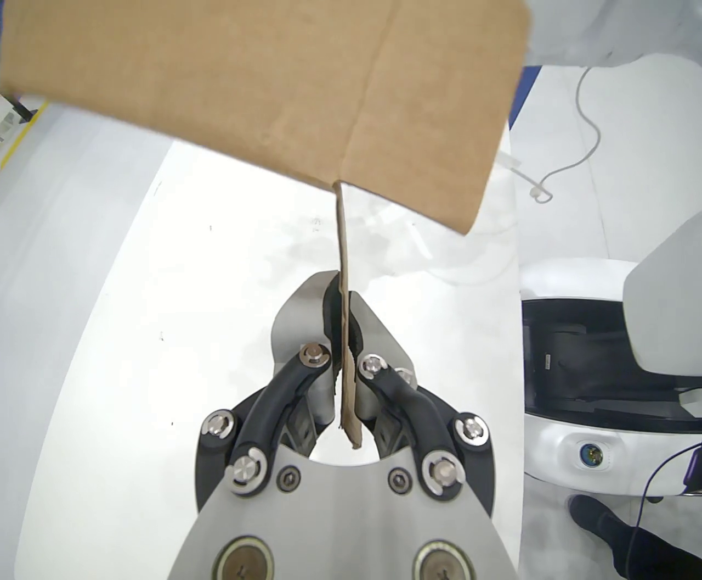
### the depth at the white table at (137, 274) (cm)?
Around 38.9 cm.

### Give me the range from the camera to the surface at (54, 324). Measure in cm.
Around 114.9 cm.

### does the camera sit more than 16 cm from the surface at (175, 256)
yep

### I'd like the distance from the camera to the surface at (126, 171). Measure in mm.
Depth: 1433 mm.

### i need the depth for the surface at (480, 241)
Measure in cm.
About 35.4 cm.

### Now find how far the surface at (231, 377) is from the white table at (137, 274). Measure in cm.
Roughly 22.8 cm.

